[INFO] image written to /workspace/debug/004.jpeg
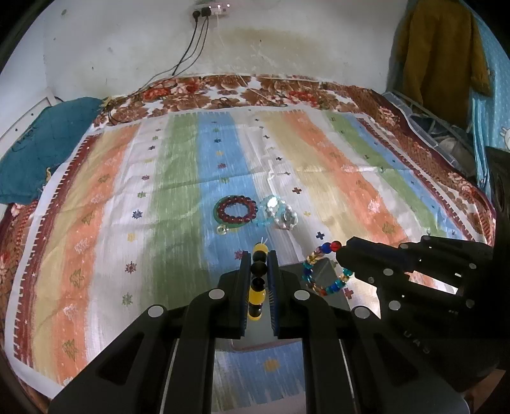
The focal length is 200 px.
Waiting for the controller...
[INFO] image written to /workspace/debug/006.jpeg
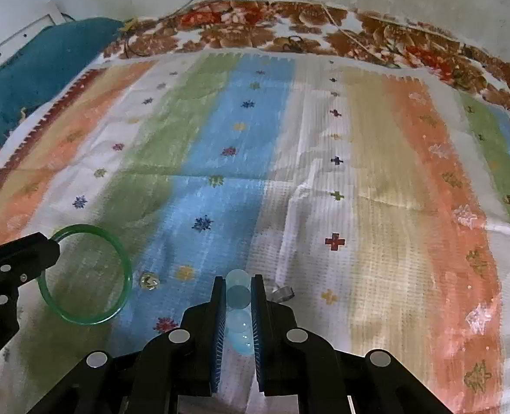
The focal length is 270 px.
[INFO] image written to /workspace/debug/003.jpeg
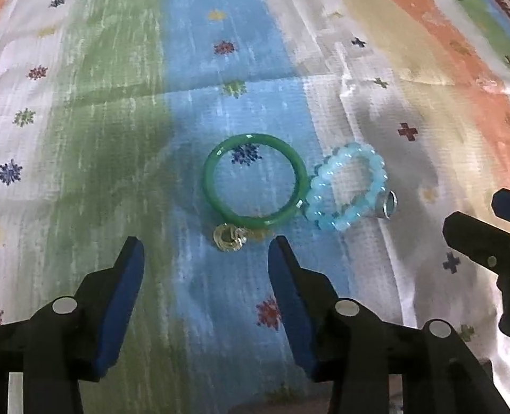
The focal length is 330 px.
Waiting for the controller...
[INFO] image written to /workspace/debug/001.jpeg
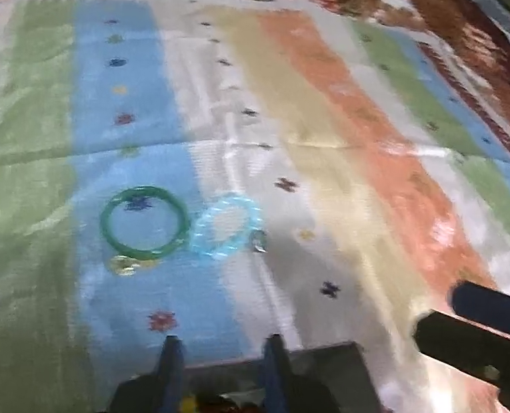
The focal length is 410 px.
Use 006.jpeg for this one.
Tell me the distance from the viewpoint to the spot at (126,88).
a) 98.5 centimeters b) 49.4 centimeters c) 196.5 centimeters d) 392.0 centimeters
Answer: b)
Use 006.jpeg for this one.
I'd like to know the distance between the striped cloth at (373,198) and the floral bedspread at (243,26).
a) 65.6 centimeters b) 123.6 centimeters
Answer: a)
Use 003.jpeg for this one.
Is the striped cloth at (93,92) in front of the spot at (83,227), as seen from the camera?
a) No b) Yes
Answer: a)
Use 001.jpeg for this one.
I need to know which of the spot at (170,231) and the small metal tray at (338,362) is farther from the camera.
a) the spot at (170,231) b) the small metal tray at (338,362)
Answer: a)
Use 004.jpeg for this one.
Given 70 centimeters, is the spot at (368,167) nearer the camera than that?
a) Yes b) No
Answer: a)
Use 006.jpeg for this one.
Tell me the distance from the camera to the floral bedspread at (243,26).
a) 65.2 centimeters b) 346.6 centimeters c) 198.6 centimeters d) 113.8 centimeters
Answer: a)
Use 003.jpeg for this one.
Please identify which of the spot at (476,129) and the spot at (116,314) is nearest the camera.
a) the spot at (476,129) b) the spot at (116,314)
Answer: b)
